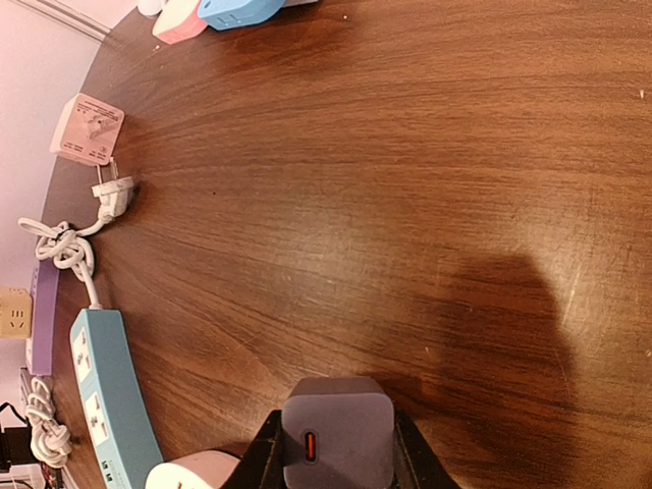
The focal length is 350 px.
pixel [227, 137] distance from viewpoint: 19.1 centimeters
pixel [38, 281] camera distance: 32.1 centimeters
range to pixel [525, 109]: 10.7 centimeters
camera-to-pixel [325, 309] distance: 13.7 centimeters
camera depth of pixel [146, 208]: 23.0 centimeters
